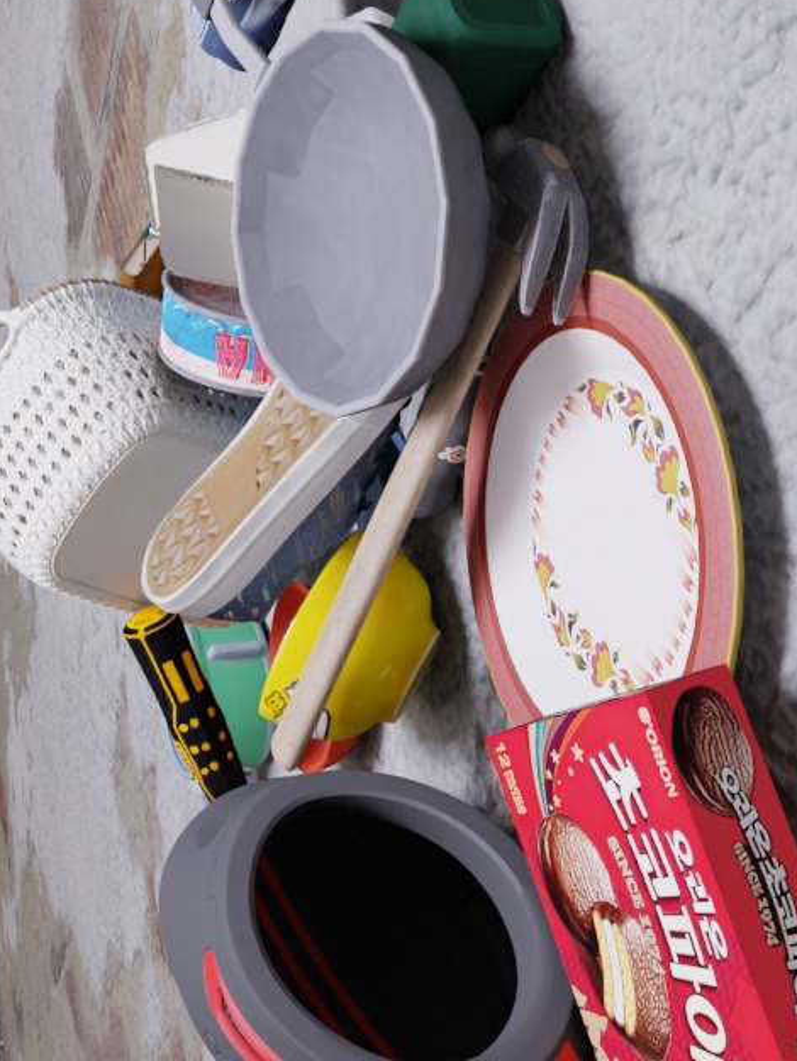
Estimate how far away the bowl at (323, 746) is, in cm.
98.5
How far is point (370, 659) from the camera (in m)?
0.816
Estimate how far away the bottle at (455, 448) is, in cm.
79.4
